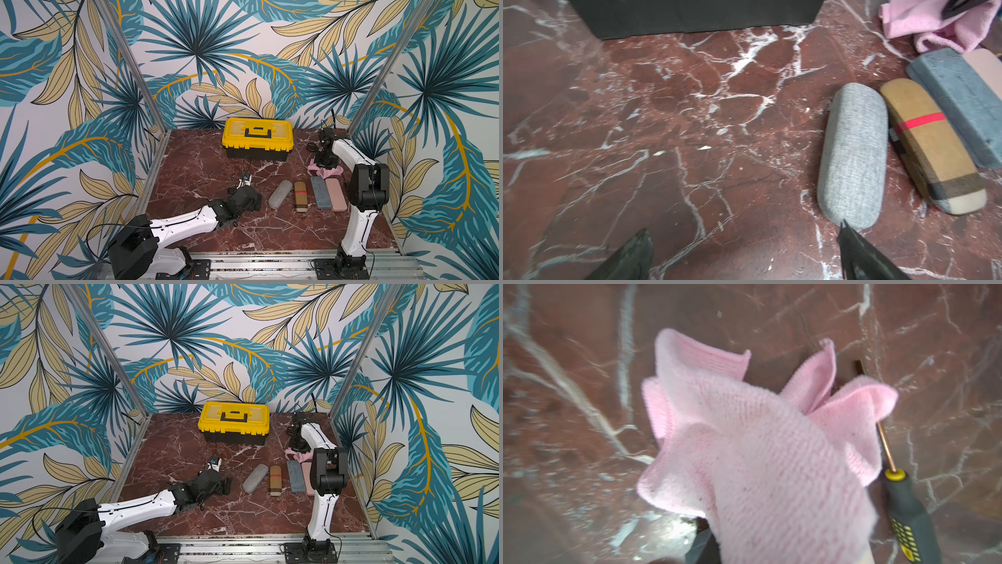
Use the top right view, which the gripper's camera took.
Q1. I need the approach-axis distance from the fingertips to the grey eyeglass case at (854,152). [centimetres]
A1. 10.4 cm.

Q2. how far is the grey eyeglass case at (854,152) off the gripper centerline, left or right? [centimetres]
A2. 11.3 cm to the right.

